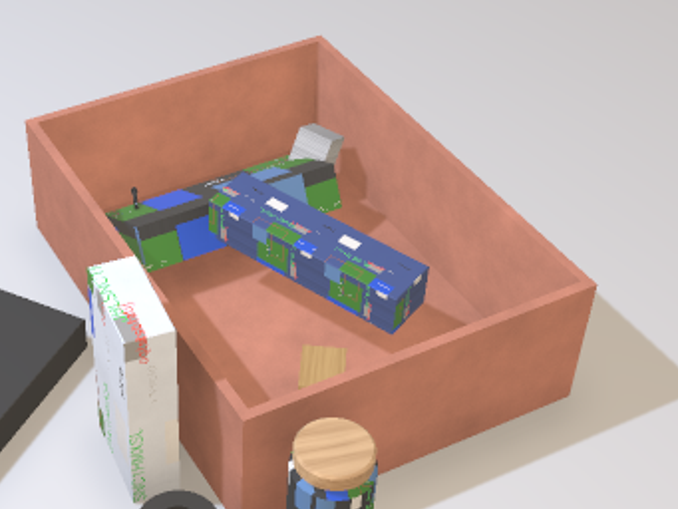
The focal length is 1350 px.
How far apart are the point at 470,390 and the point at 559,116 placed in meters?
0.473

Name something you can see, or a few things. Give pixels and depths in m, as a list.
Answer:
- cube (317, 144): 1.245 m

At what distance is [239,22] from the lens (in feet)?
5.028

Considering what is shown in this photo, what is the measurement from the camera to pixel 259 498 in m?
0.974

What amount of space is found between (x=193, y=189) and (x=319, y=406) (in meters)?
0.339

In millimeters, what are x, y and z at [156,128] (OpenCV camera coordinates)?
(-168, -116, 1237)

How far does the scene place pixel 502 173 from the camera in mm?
1340

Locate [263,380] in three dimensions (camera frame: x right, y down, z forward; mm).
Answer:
(-61, 103, 1103)

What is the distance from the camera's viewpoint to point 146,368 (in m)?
0.916

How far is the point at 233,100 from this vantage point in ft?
4.163

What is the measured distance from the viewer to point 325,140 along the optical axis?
1242 millimetres

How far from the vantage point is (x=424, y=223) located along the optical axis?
1.215 m

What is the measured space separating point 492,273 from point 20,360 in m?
0.394

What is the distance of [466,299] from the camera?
1193 millimetres
